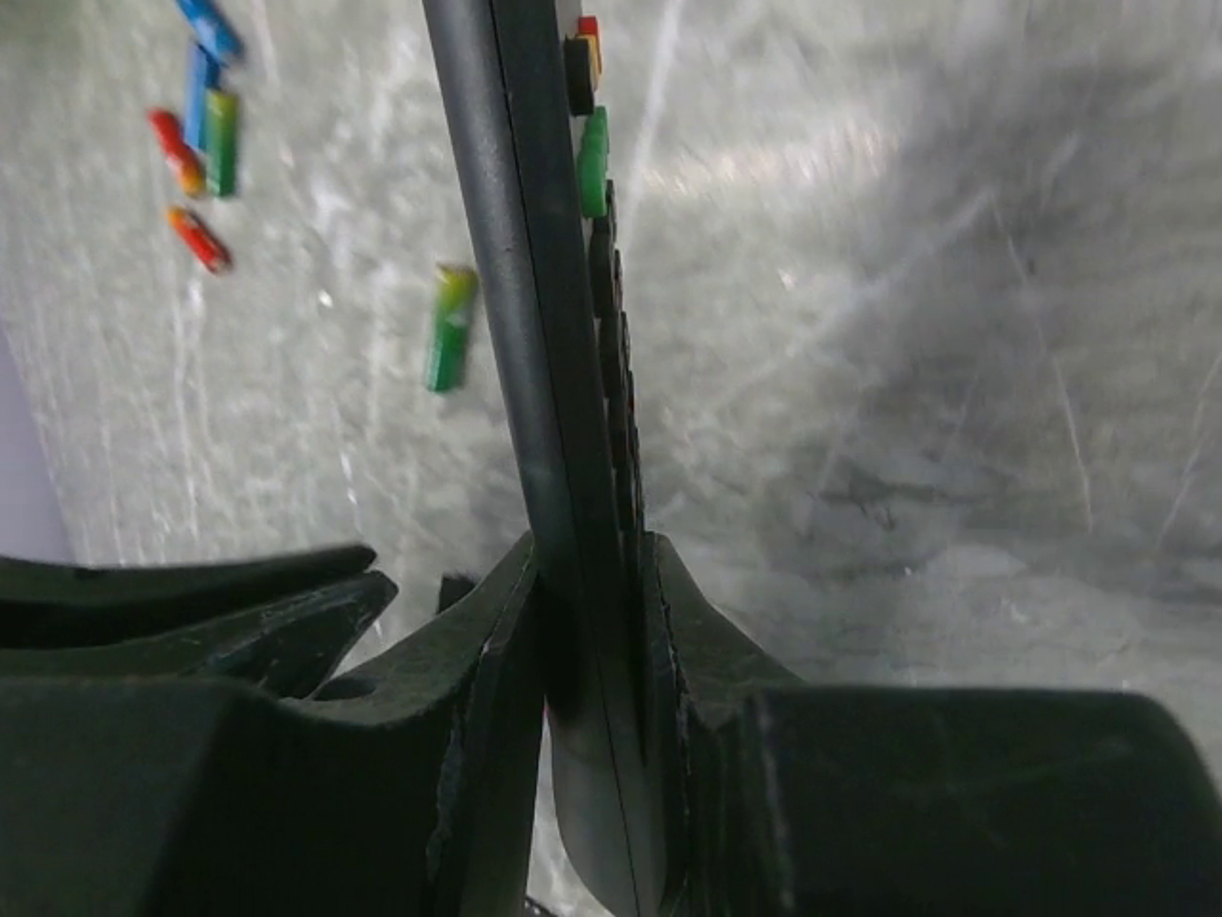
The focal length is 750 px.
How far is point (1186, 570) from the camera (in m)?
0.139
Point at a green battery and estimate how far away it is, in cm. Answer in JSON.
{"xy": [461, 285], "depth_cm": 23.7}
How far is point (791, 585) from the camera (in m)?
0.195
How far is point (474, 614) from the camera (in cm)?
9.9
